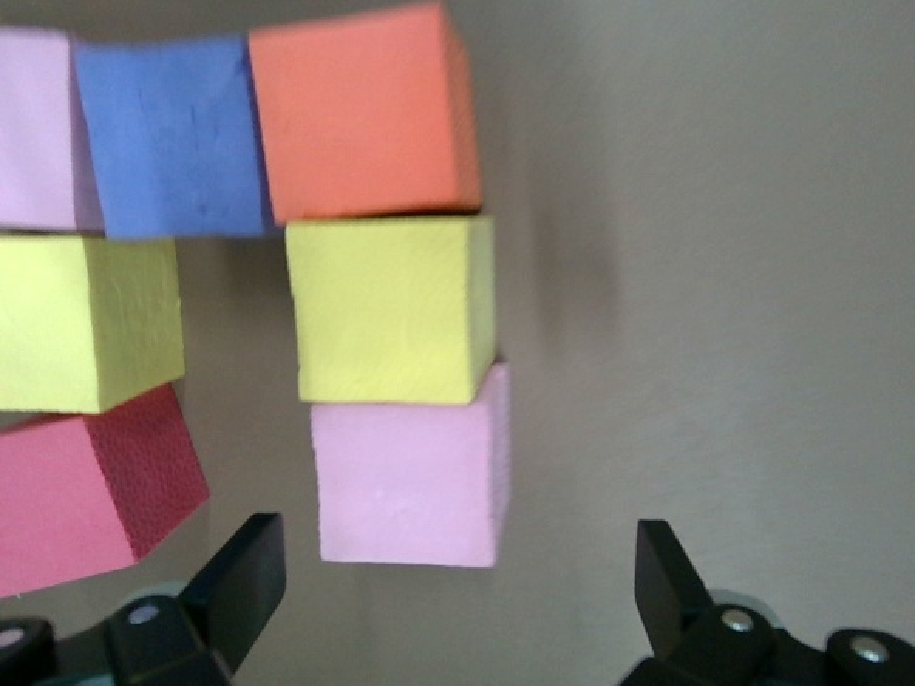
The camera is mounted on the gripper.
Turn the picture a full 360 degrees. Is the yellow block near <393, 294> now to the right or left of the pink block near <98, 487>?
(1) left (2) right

2

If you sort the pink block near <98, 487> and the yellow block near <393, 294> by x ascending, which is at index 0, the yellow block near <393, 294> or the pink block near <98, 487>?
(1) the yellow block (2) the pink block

2

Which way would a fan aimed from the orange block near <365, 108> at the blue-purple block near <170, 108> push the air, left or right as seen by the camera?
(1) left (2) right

1

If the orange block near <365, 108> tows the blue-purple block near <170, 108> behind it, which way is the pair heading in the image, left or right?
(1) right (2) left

1

